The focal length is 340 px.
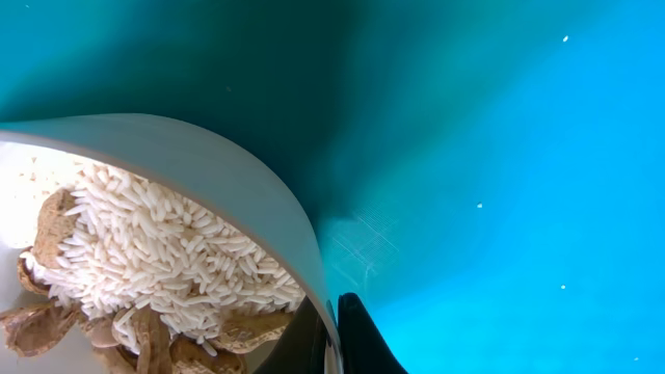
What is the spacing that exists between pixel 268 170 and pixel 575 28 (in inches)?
3.47

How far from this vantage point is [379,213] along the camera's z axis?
0.11 m

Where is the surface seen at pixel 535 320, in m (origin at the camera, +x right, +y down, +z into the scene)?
(0.080, 0.053, 0.133)

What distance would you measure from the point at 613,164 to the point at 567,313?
65 millimetres

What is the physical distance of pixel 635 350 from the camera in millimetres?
140

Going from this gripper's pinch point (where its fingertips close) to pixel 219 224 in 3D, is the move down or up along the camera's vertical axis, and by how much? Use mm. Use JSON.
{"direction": "up", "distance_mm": 23}

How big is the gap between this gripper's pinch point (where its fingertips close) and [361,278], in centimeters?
3.1

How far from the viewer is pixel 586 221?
4.30 inches

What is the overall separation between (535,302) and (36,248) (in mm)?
170

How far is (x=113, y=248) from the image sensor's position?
9.6 cm

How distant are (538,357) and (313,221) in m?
0.12

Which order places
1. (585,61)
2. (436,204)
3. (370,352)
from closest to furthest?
(370,352) < (585,61) < (436,204)

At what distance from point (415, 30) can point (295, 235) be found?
0.195ft

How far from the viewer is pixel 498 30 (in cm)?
8.2

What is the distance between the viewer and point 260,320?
111 millimetres

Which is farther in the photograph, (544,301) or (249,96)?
(544,301)

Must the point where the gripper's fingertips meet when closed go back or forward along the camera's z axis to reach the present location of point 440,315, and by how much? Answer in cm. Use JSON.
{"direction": "forward", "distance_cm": 3.7}

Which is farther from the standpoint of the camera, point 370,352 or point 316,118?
point 316,118

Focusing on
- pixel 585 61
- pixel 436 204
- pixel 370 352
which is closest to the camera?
pixel 370 352

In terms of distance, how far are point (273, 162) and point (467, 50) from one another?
6.1cm

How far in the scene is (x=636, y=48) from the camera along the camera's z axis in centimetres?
8.4

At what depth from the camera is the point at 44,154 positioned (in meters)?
0.09

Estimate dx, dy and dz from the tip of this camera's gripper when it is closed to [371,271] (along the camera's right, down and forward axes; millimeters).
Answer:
(15, -3, 27)

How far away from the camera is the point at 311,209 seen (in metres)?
0.11

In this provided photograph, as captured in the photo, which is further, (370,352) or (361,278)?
(361,278)

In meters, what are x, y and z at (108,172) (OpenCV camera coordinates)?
(-0.062, -0.004, 0.092)

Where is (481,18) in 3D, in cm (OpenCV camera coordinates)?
(3.6, -4.1, 8.1)
